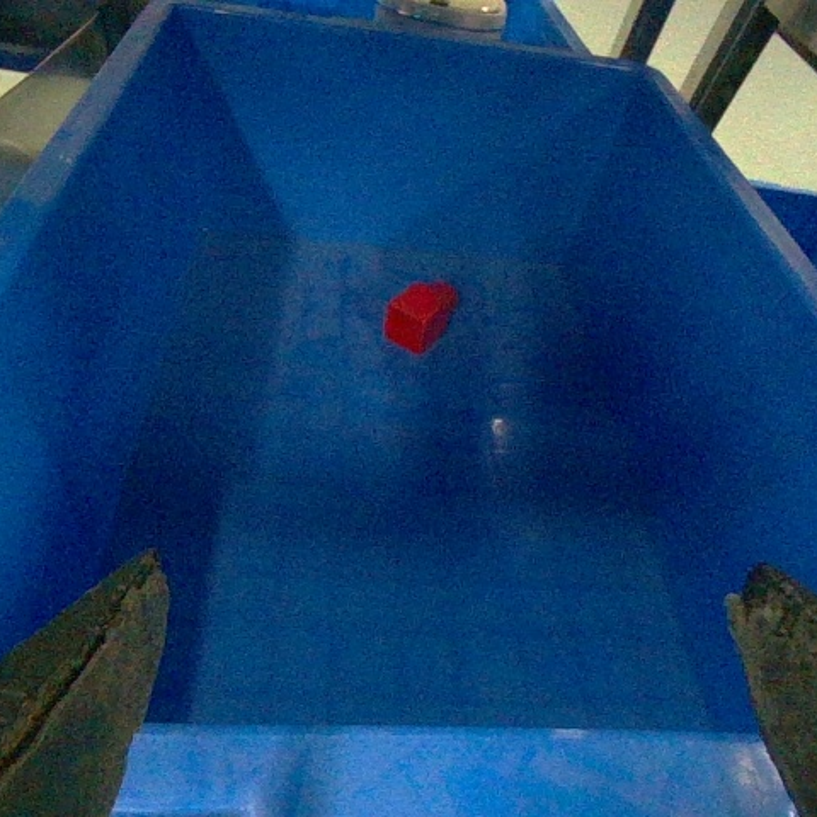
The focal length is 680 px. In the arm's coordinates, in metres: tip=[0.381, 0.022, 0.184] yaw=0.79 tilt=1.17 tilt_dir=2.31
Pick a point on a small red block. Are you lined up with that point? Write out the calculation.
Small red block: pixel (421, 317)
Going straight down, the gripper lands at: (340, 802)
Error right in the image ≈ 0.040 m
Error up in the image ≈ 0.304 m
Image right, in the arm's axes = (cos(yaw), sin(yaw)) = (cos(0.79), sin(0.79)) = (0.704, 0.710)
Image up, in the arm's axes = (-sin(yaw), cos(yaw)) = (-0.710, 0.704)
Move = error right · image right + error up · image up = 0.040 · (0.704, 0.710) + 0.304 · (-0.710, 0.704) = (-0.188, 0.242) m
Target = tip + move = (0.381, 0.022) + (-0.188, 0.242) = (0.193, 0.264) m
Length of the move = √((-0.188)² + 0.242²) = 0.306 m
Lined up (within 0.02 m)? 0.306 ≥ 0.02, so no
